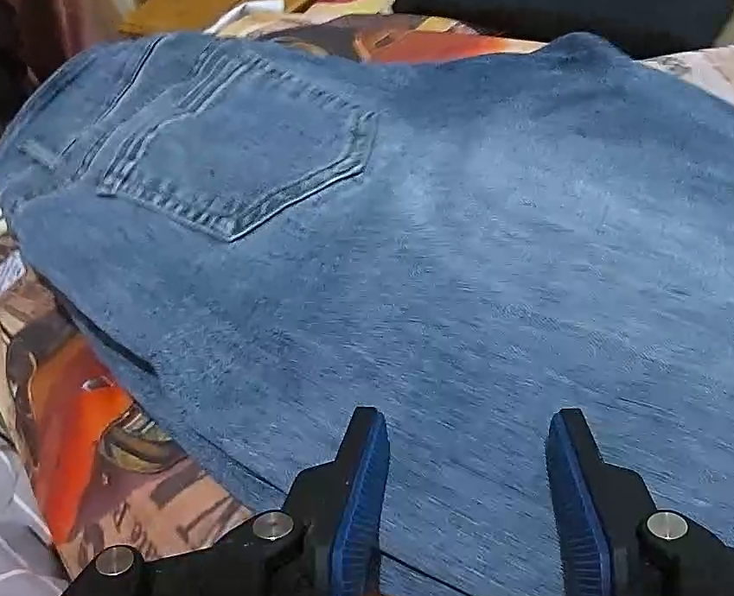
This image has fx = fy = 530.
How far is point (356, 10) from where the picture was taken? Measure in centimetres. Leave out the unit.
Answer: 43.8
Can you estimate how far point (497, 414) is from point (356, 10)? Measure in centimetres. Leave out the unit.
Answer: 42.6
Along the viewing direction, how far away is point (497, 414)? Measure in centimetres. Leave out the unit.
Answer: 13.1
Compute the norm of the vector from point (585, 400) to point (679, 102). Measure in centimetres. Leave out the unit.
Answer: 13.5
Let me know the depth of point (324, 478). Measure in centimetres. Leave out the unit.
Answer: 9.2
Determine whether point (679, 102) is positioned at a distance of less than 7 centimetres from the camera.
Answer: No
